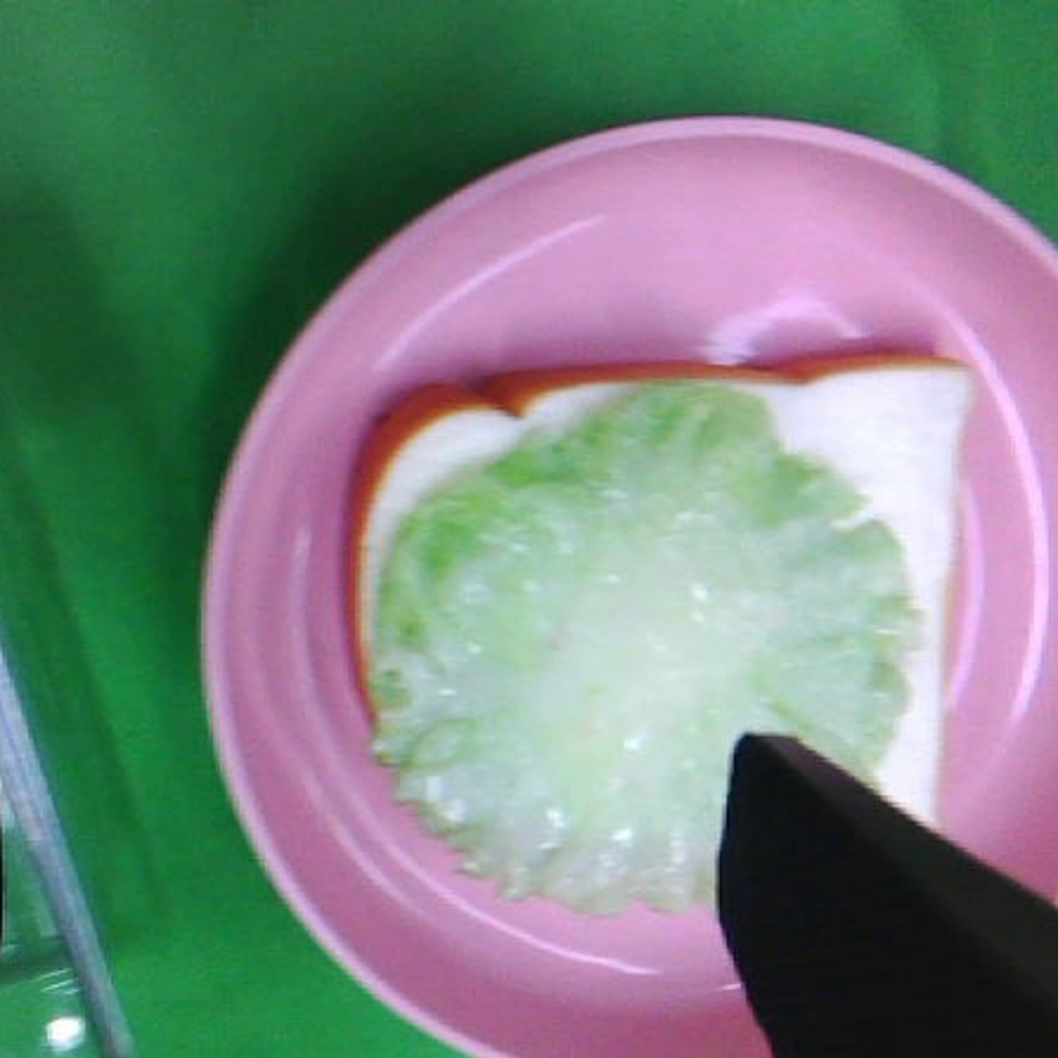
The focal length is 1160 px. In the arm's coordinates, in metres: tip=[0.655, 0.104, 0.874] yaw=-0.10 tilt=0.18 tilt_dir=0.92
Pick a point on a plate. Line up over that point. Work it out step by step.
Plate: at (765, 242)
Spot straight below the gripper: (289, 545)
Offset right in the image ≈ 0.101 m
Offset up in the image ≈ 0.063 m
Image right, in the arm's axes = (cos(yaw), sin(yaw)) = (cos(-0.10), sin(-0.10)) = (0.995, -0.100)
Image up, in the arm's axes = (-sin(yaw), cos(yaw)) = (0.100, 0.995)
Move = offset right × image right + offset up × image up = 0.101 × (0.995, -0.100) + 0.063 × (0.100, 0.995) = (0.107, 0.053) m
Target = tip + move = (0.655, 0.104) + (0.107, 0.053) = (0.762, 0.157) m
Length of the move = √(0.107² + 0.053²) = 0.119 m
Lined up to begin with (within 0.02 m)? 0.119 ≥ 0.02, so no
